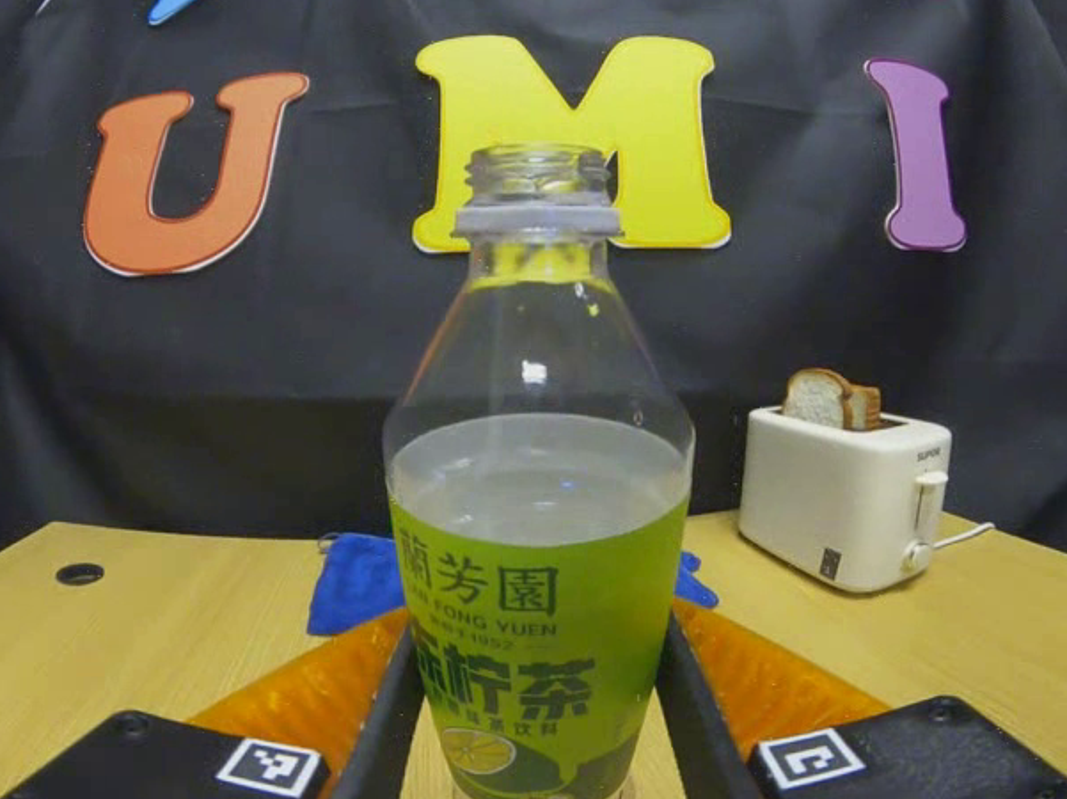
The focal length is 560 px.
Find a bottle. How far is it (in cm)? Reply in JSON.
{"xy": [535, 437], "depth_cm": 8.8}
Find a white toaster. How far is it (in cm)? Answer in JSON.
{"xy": [842, 485], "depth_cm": 40.4}
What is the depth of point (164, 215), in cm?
50.8
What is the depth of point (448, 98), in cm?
52.7
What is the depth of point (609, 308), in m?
0.098
